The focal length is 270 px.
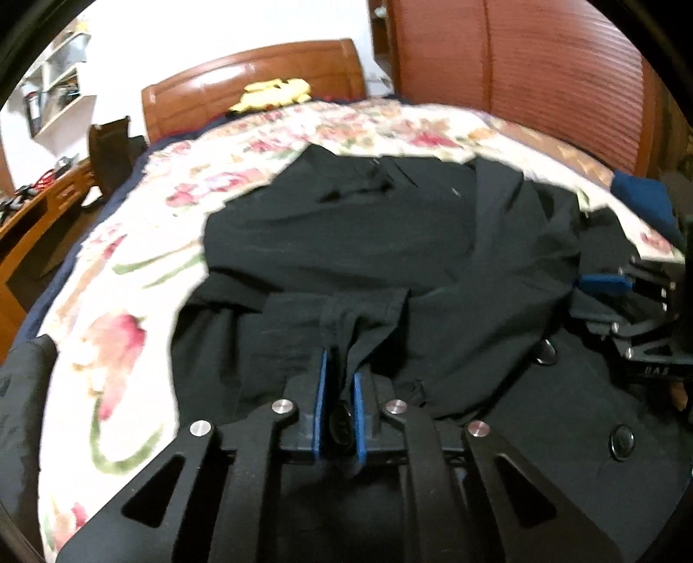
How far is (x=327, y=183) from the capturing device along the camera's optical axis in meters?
0.319

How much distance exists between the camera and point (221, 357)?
15.5cm

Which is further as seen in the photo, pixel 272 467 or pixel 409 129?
pixel 409 129

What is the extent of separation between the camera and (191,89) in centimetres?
96.9

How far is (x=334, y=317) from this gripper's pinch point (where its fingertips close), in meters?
0.023

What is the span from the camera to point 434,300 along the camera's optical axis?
0.147 metres

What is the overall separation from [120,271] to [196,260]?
13.8cm

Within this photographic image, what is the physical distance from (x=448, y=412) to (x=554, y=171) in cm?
54.1

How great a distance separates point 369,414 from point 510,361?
0.093 meters

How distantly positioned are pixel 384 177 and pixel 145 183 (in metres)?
0.774

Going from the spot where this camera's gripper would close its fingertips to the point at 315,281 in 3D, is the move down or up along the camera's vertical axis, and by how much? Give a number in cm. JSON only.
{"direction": "up", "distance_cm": 4.2}

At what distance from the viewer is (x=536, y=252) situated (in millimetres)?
152

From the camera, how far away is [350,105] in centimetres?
109.7

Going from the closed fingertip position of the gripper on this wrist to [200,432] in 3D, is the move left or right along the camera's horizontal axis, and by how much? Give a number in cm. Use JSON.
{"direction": "left", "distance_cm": 3.9}

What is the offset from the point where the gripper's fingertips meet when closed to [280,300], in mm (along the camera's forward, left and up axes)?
(43, 39, 29)

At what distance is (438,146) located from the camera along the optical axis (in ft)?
1.536

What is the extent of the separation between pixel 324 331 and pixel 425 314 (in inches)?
2.22

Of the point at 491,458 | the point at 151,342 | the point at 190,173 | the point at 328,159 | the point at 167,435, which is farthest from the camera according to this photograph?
the point at 190,173

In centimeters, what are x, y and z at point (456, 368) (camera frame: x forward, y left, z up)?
(12.6, -6.0, -4.0)

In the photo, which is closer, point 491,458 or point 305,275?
point 491,458

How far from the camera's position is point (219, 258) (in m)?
0.202

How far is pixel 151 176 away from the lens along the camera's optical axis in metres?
0.690

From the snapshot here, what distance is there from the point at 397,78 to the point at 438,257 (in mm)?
1500

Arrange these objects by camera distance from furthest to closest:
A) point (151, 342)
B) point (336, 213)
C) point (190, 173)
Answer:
point (190, 173) → point (336, 213) → point (151, 342)

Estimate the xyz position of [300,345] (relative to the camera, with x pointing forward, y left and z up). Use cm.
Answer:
(14.1, 2.1, -2.9)

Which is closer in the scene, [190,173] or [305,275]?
[305,275]

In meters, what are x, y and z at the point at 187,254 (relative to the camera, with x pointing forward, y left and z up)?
(0.272, 0.177, 0.042)
